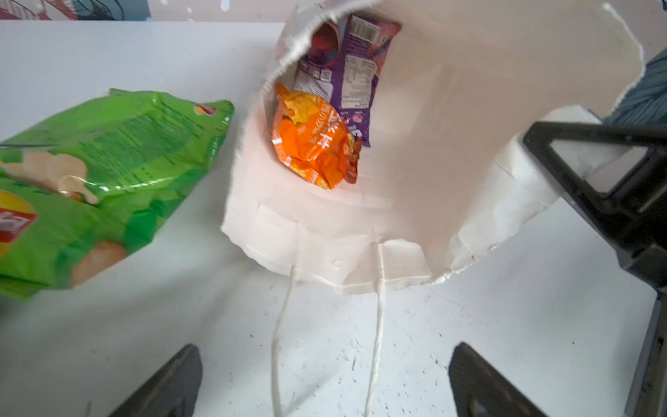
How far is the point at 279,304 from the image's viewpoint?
244 millimetres

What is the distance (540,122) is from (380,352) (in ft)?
0.702

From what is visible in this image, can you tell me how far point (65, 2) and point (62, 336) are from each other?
393mm

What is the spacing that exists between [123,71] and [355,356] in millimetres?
401

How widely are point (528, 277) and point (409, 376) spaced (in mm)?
232

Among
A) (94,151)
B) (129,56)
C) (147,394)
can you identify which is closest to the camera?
(147,394)

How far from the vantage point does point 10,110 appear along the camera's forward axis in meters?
0.247

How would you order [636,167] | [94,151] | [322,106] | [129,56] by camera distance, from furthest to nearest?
[129,56] > [322,106] > [94,151] > [636,167]

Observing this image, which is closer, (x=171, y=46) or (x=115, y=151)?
(x=115, y=151)

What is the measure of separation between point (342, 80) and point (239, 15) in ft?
0.931

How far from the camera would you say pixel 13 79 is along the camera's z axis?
0.866ft

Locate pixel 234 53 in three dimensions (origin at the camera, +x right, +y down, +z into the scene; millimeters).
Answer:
(-153, -224, 404)

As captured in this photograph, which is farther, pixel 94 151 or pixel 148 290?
pixel 148 290

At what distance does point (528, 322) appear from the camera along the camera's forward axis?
1.088 feet

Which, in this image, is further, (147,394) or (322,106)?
(322,106)

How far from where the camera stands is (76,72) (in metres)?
0.294

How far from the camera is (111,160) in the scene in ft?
0.612

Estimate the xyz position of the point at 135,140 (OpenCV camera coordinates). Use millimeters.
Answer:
(-156, -50, 205)

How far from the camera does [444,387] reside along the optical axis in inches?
10.14

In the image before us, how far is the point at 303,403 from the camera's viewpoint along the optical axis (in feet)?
0.698

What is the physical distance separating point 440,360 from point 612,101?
232mm

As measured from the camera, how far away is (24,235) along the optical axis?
13.4 centimetres

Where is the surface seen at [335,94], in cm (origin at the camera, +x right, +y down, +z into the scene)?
(0.2, -13.0, 32.5)
